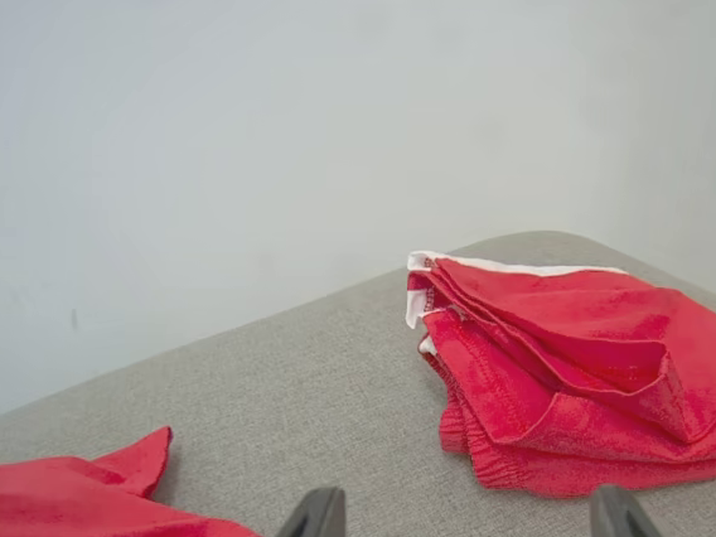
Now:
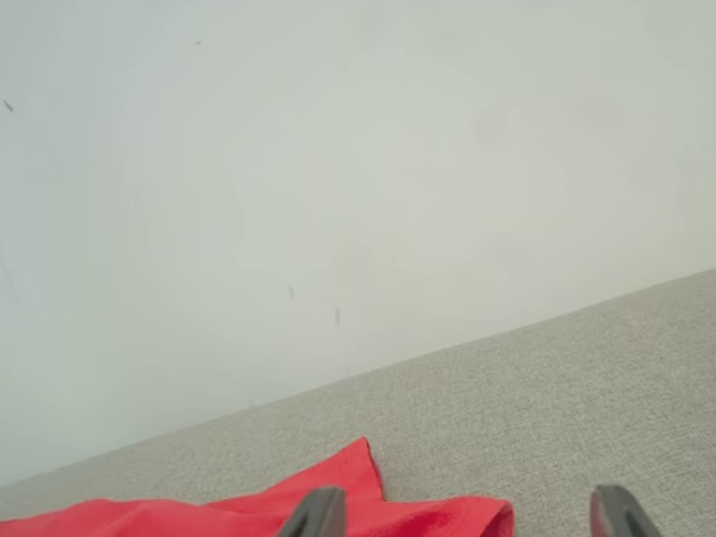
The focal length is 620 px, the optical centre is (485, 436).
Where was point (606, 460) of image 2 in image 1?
[303, 436]
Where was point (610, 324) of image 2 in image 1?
[336, 311]
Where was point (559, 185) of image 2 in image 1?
[293, 178]
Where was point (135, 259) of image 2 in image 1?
out of view
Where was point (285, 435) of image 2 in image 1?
out of view
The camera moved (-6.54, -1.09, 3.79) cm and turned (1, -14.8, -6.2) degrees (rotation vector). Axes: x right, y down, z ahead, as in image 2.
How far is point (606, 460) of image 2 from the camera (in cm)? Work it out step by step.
Same point in image 1: (303, 436)
Lens distortion: small
With the camera's turn undone = (303, 436) rotated by (-1, 14.8, 6.2) degrees = (468, 436)
Disparity in x = 468 − 606 = -138 px
Pixels from centre = 468 − 485 = -17 px
Depth = (focal length × move right − pixels from centre × move ahead) / disparity = (620 × (-6.54) − (-17) × 3.79) / (-138) = (-4054.8 − (-64.43)) / (-138) = -3990.37 / (-138) = 28.9 cm
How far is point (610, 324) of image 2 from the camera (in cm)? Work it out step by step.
Same point in image 1: (336, 311)
Lens distortion: small
With the camera's turn undone = (336, 311) rotated by (-1, 14.8, 6.2) degrees = (512, 319)
Disparity in x = 512 − 610 = -98 px
Pixels from centre = 512 − 485 = 27 px
Depth = (focal length × move right − pixels from centre × move ahead) / disparity = (620 × (-6.54) − 27 × 3.79) / (-98) = (-4054.8 − 102.33) / (-98) = -4157.13 / (-98) = 42.4 cm
